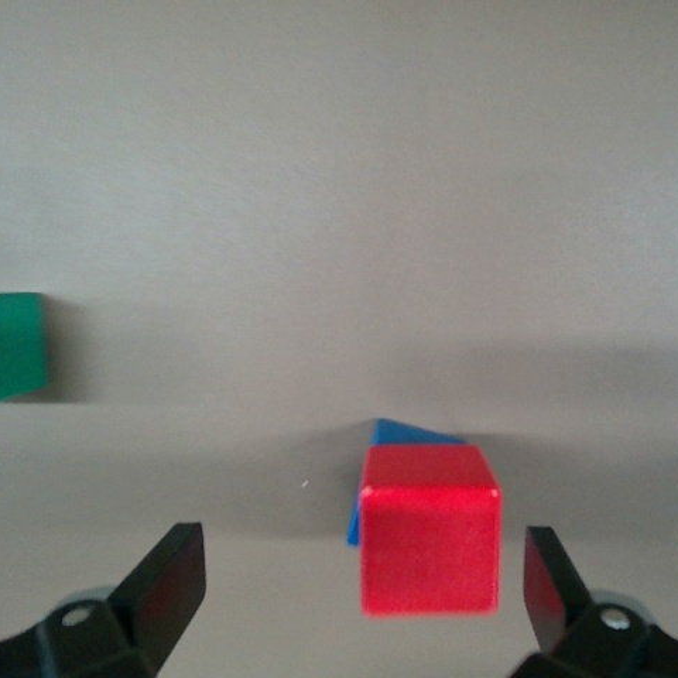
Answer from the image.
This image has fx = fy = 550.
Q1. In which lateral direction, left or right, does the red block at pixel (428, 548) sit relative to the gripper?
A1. Right, no doubt.

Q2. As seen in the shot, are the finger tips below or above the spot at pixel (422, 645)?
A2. In the shot, the finger tips are above the spot at pixel (422, 645).

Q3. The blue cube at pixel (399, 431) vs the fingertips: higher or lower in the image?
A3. The blue cube at pixel (399, 431) is higher in the image.

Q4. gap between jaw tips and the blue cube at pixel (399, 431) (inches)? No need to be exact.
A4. Estimated at 5 in.

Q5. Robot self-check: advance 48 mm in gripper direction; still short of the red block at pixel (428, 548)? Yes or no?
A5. No

